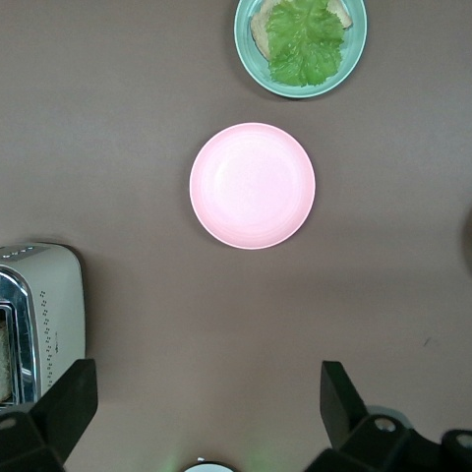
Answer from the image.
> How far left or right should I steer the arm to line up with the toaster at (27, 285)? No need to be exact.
Approximately 25 centimeters to the left.
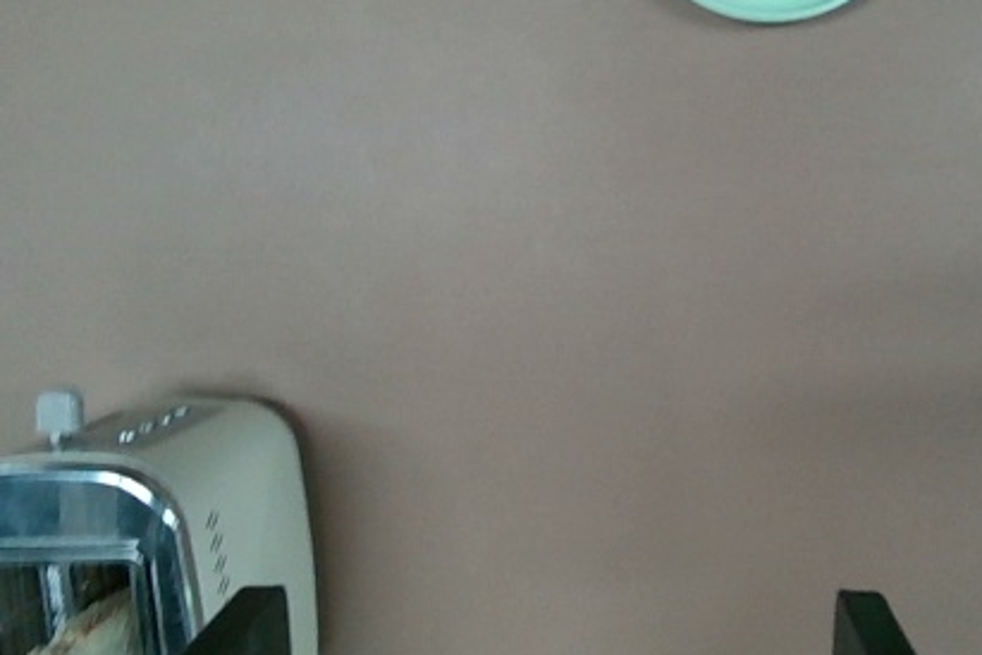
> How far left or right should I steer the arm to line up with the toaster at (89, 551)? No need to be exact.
Approximately 28 centimeters to the left.
